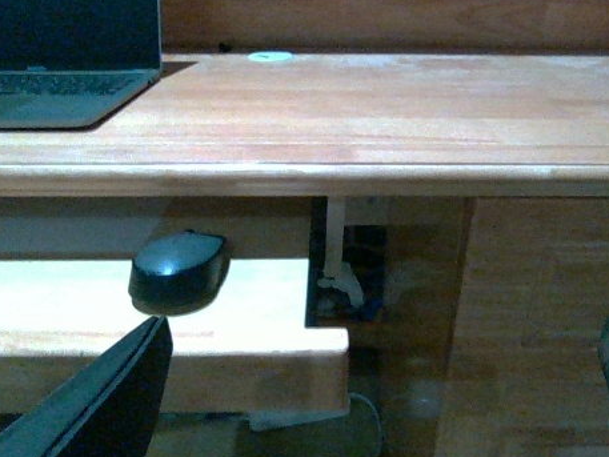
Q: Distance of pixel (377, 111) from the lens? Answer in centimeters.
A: 49.1
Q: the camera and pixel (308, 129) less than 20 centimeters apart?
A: nope
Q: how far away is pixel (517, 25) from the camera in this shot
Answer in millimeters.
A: 776
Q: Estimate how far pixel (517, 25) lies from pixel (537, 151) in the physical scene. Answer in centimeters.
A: 46.6
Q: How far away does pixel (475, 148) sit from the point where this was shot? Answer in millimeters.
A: 408
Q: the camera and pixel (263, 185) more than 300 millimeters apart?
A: yep
